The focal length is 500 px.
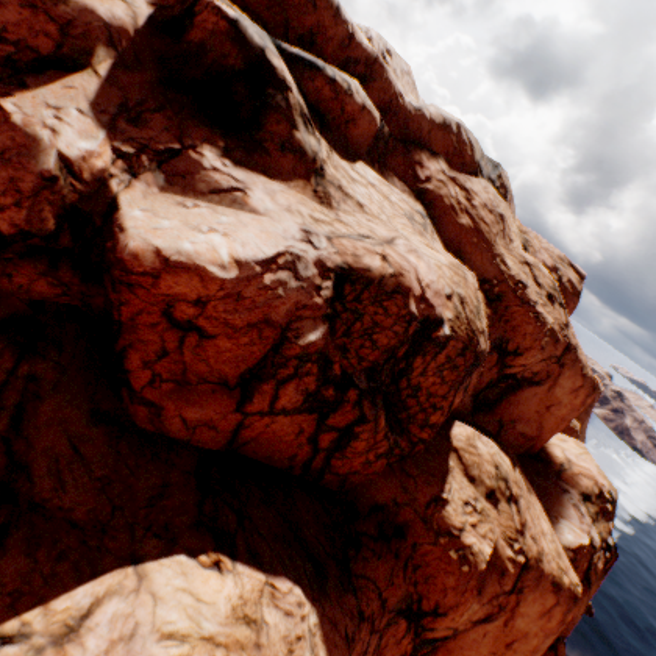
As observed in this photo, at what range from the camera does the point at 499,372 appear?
32.0 m

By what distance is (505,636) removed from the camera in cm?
2628

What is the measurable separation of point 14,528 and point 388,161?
24.4m

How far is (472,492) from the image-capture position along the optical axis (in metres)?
23.8

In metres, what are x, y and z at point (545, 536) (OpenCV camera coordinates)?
(11.81, 11.11, 27.87)

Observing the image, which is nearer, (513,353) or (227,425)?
(227,425)

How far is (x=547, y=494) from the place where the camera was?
120 feet

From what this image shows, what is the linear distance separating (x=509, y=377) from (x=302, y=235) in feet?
66.4

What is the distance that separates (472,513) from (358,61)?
23.7 m

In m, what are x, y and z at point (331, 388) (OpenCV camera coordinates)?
(0.16, 1.95, 17.11)

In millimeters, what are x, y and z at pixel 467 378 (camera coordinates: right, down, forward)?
(5954, 2053, 21350)

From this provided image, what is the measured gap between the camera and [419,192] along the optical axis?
1144 inches

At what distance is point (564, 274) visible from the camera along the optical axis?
42.8 meters

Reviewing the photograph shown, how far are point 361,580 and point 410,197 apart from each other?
19400 millimetres

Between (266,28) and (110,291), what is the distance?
17933 millimetres

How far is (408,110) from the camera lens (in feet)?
96.1

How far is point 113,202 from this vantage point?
15.8 m

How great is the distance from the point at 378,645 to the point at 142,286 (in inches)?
638

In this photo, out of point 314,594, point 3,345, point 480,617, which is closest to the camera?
point 3,345

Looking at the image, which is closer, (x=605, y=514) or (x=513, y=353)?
(x=513, y=353)

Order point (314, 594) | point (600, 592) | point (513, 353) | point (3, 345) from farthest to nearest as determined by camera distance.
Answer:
point (600, 592)
point (513, 353)
point (314, 594)
point (3, 345)

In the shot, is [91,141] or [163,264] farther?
[91,141]

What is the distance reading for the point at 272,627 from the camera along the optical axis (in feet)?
42.7
